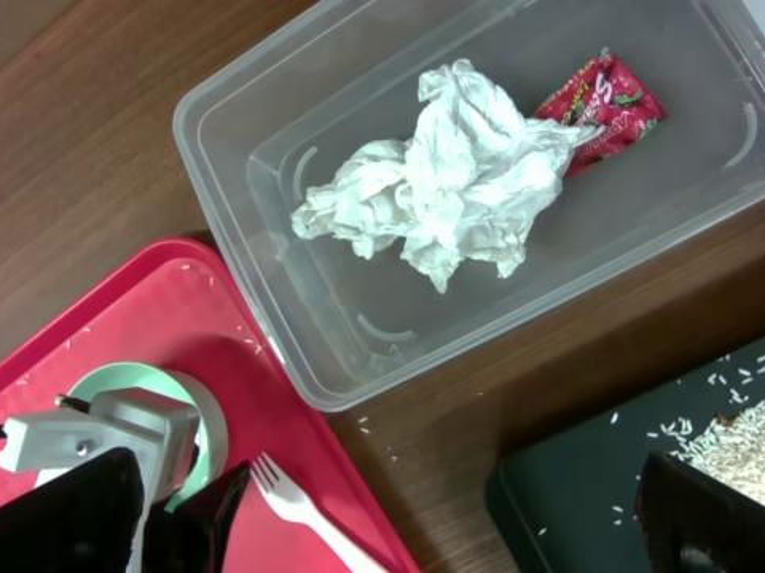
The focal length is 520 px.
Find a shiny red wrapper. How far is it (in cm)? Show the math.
Pixel: (604, 97)
Opposite edges: (566, 83), (622, 148)
Span in the image = √((622 − 566)² + (148 − 83)²) = 86 px
True span ≈ 5.2 cm
Depth = focal length × true span ÷ span in the image = 520 × 5.2 ÷ 86 = 31.4 cm
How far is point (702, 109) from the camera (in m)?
0.311
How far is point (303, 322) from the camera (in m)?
0.300
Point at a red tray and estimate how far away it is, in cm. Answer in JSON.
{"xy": [164, 317], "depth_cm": 38.1}
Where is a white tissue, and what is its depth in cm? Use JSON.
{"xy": [451, 188], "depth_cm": 30.4}
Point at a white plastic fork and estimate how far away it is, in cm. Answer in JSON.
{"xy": [289, 502], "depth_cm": 35.5}
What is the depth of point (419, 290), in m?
0.343
